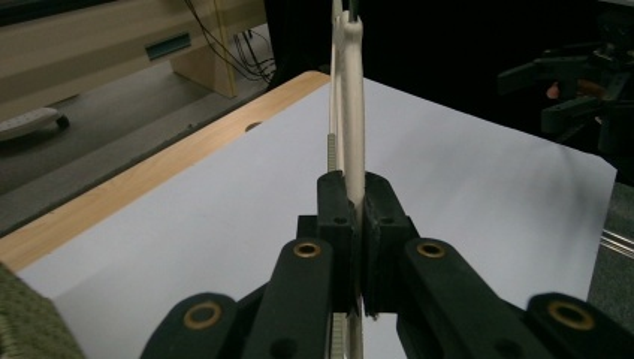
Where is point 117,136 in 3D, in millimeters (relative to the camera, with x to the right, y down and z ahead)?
(-966, -207, 1557)

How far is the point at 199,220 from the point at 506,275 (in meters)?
0.364

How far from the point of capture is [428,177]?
18.41 inches

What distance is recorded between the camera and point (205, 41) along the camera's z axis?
1564mm

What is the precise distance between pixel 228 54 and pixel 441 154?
147.5 centimetres

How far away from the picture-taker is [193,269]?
361 mm

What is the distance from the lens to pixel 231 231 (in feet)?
1.311

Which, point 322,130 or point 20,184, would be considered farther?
point 20,184

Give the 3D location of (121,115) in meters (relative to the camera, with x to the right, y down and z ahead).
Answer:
(-1.025, -0.335, 1.690)

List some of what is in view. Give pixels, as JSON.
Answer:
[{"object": "hanger", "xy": [352, 112]}]

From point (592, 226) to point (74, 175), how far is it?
66.16 inches

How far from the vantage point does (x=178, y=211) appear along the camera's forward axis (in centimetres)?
42.3

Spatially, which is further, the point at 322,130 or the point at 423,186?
the point at 322,130

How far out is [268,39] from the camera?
212.2 cm

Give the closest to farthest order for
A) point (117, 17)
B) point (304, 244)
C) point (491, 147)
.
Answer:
1. point (304, 244)
2. point (491, 147)
3. point (117, 17)

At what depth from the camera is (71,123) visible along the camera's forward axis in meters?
1.639

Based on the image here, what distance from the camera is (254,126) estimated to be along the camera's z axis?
59.7cm

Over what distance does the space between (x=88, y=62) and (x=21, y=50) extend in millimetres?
193
